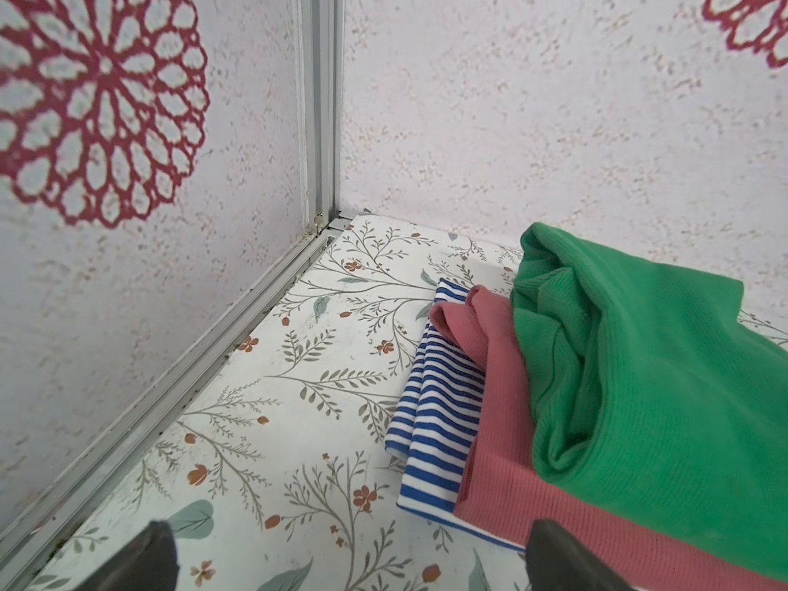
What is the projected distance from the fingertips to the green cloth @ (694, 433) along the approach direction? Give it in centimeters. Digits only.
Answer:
3.7
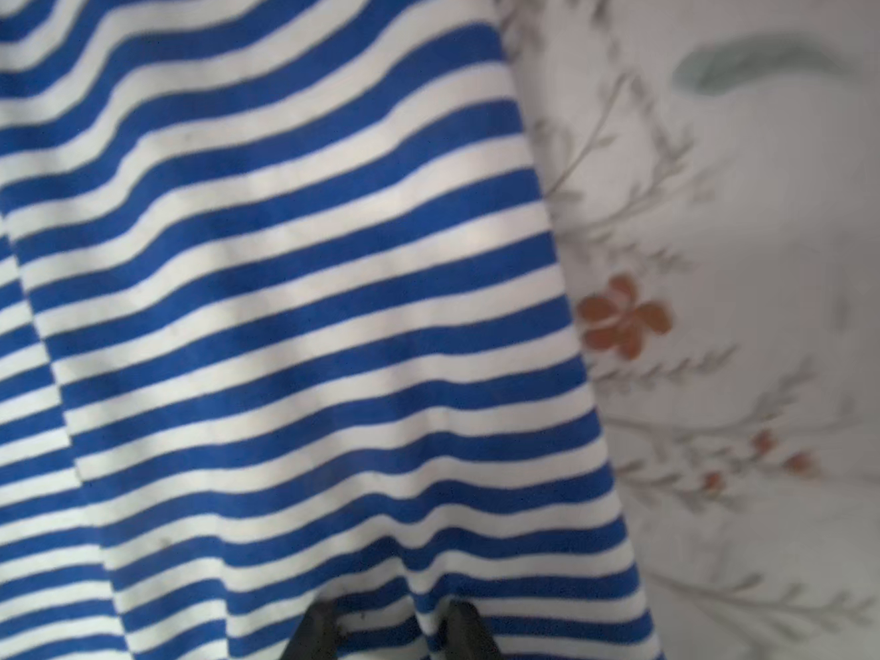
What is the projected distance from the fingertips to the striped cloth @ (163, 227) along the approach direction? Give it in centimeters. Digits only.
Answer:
2.4
